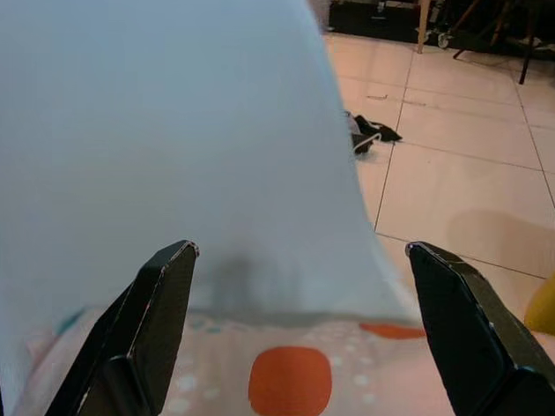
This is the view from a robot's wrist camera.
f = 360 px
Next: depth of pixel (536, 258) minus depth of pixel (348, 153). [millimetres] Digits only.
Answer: 617
